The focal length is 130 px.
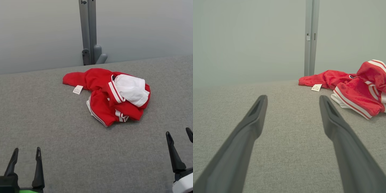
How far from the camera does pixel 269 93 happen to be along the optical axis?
0.401 meters

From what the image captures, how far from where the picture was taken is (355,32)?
730 millimetres

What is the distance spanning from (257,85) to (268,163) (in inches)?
11.63

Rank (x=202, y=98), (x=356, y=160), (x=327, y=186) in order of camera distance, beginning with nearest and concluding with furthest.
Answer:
1. (x=356, y=160)
2. (x=327, y=186)
3. (x=202, y=98)

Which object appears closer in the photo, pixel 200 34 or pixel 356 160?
pixel 356 160

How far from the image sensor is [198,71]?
0.745 metres

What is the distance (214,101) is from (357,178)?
40.1 centimetres

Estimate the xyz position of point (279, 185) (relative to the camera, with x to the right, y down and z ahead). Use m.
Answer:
(-0.014, 0.128, 0.190)

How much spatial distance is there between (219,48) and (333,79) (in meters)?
0.627

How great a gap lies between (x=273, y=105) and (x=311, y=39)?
0.548 m

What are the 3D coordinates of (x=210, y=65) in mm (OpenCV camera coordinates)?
(-449, -179, 735)

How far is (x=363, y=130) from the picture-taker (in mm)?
265

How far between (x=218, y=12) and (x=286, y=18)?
337mm

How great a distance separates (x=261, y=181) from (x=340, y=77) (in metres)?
0.375

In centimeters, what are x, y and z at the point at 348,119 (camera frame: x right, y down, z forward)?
(13.0, 5.1, 28.9)

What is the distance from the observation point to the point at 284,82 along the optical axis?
19.13 inches

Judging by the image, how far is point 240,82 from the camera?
0.801 meters

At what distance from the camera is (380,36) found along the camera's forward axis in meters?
0.751

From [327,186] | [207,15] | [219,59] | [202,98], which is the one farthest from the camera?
[219,59]

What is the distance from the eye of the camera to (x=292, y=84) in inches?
17.97

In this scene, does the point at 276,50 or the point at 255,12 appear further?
the point at 276,50

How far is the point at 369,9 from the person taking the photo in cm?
67.6

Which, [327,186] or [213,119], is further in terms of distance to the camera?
[213,119]
